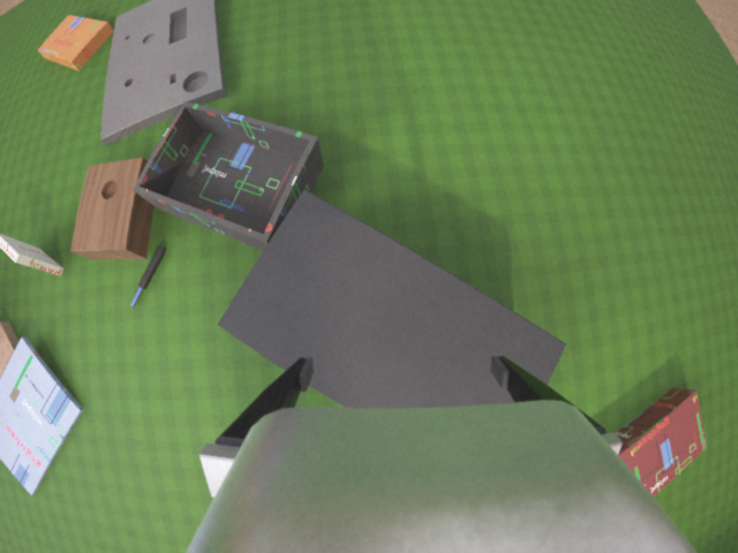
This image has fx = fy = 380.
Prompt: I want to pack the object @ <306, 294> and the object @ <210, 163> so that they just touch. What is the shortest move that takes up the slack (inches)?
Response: 0.5 inches

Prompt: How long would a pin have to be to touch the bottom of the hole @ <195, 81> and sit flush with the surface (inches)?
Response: 0.3 inches

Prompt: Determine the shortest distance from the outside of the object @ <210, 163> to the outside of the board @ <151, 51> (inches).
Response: 1.1 inches

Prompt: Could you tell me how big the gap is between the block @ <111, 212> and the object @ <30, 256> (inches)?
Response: 1.5 inches

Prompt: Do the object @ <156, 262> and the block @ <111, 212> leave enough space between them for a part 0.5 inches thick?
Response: no

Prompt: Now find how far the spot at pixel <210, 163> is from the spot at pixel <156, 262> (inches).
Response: 3.6 inches

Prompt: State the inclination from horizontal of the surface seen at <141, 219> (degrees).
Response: 90°

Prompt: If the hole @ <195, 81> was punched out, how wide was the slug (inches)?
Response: 1.0 inches

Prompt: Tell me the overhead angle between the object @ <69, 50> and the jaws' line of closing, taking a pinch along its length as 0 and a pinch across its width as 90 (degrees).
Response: 29°

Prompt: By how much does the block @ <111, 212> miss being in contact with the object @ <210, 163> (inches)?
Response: 0.2 inches

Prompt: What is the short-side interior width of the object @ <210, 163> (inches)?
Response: 2.8 inches

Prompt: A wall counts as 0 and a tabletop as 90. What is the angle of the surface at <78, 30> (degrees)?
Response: 90°

